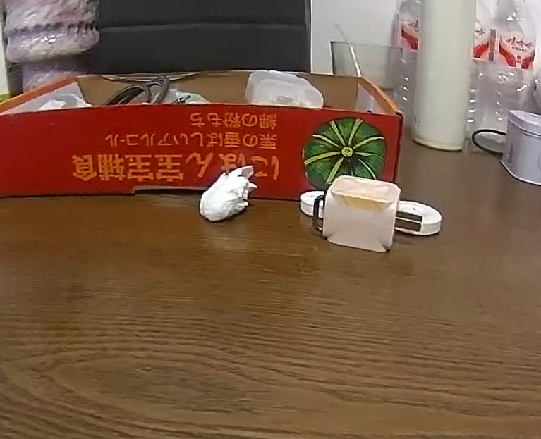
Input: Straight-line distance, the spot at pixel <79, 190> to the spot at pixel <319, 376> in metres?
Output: 0.260 m
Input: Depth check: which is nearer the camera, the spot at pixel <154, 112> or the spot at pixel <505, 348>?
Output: the spot at pixel <505, 348>
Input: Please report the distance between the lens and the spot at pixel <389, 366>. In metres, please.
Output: 0.209 m
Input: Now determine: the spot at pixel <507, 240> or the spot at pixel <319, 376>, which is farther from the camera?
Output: the spot at pixel <507, 240>
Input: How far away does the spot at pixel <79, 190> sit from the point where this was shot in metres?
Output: 0.383 m
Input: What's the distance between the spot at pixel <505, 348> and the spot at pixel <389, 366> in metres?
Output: 0.064 m
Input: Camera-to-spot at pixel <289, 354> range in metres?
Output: 0.213 m
